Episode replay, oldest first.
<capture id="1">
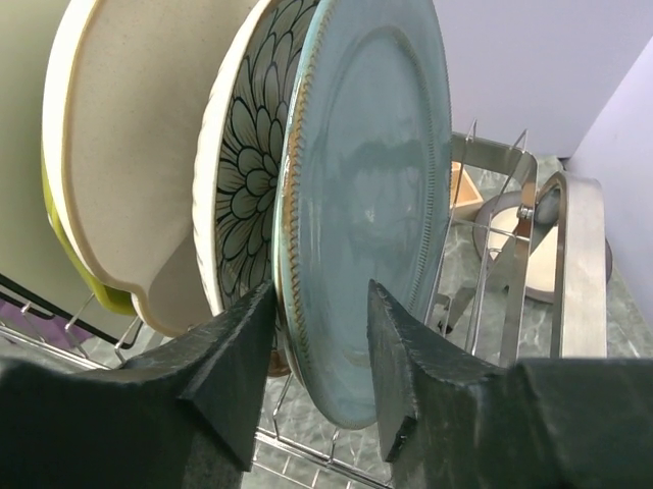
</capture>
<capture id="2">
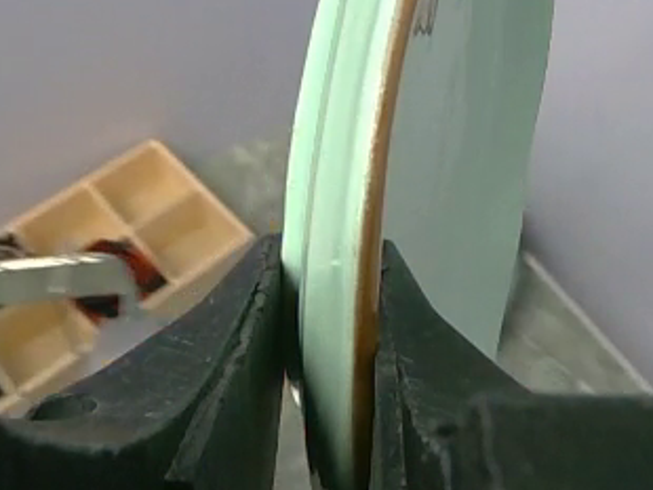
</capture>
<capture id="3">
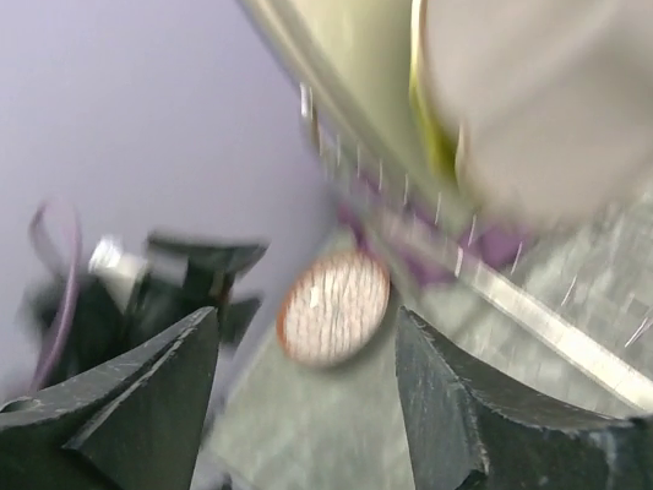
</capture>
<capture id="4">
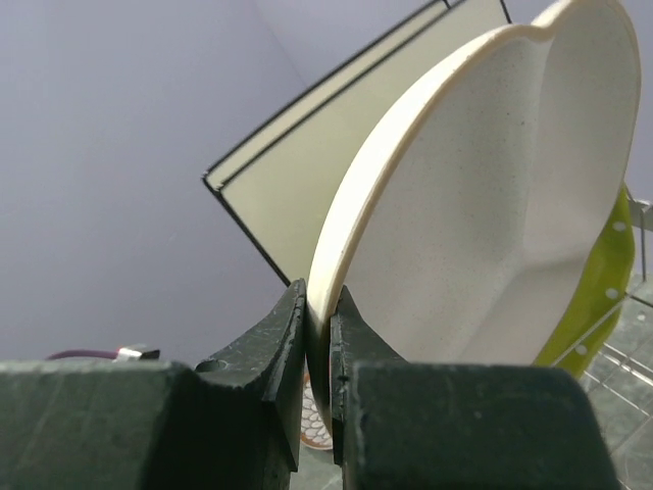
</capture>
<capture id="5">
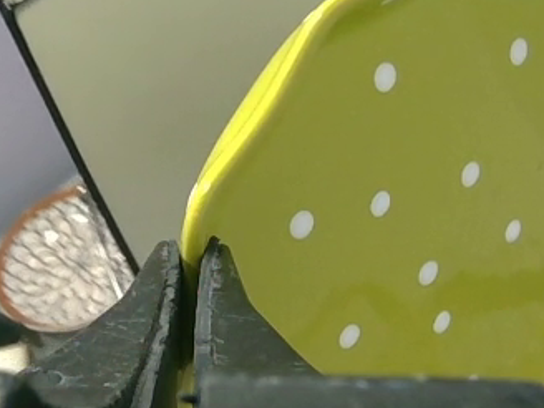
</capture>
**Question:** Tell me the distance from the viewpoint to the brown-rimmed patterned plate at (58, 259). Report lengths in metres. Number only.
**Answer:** 0.810

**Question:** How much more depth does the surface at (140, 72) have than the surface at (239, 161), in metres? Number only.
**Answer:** 0.095

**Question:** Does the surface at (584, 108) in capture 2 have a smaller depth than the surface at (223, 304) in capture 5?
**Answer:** no

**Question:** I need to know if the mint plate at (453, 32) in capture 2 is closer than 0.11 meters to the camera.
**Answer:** no

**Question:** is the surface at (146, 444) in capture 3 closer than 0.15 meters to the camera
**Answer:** yes

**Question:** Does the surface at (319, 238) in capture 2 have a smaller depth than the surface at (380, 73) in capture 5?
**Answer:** yes

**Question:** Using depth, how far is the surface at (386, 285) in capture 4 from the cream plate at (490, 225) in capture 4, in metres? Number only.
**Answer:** 0.072

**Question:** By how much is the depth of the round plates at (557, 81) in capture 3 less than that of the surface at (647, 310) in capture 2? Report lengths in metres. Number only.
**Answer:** 0.448

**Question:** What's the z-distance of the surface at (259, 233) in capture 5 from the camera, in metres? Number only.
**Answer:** 0.151

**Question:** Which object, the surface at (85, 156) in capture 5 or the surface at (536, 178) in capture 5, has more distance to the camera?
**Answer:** surface at (85, 156) in capture 5

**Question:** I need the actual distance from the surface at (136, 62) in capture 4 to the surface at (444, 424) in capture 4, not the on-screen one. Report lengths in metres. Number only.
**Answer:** 0.774

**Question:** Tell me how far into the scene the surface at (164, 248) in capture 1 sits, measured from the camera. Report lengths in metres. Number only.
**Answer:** 0.175

